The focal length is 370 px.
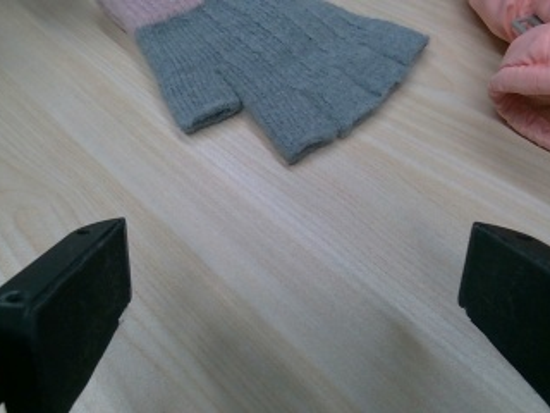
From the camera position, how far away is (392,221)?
0.138 metres

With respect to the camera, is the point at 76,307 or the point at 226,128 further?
the point at 226,128

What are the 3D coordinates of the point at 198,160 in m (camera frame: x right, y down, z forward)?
(-0.032, -0.019, 0.153)

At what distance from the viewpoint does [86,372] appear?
0.220 ft

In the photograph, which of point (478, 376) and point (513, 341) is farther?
point (478, 376)

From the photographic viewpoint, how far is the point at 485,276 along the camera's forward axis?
0.278 ft

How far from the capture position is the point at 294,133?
0.503 feet

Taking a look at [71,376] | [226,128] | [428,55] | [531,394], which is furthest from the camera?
[428,55]

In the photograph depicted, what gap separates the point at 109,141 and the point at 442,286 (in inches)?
5.61

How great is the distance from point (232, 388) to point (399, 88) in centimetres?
14.2

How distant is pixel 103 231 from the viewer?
0.249 ft

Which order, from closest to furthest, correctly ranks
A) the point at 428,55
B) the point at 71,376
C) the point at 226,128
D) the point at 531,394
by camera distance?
the point at 71,376 → the point at 531,394 → the point at 226,128 → the point at 428,55

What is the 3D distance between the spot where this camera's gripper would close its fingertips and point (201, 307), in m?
0.040

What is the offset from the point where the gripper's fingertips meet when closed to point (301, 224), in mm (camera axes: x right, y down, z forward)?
(6, 0, 25)

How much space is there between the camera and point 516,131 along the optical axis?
15.8cm

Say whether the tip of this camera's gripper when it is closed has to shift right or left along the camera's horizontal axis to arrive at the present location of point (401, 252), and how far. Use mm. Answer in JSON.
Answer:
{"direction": "right", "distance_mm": 40}

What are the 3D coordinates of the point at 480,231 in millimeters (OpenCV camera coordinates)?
(46, 6, 86)

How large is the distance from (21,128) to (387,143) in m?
0.163

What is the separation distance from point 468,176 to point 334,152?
0.052 metres

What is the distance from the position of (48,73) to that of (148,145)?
0.253 ft

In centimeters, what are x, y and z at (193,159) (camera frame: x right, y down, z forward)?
(-3.4, -2.0, 15.4)

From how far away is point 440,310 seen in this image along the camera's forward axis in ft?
0.399

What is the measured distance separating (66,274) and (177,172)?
0.092 m

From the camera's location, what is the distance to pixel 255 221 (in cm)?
13.9

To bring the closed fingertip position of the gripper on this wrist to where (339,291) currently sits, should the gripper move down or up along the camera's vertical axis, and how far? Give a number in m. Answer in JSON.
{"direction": "down", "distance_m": 0.022}

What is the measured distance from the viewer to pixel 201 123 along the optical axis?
0.160 m

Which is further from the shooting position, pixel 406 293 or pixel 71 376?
pixel 406 293
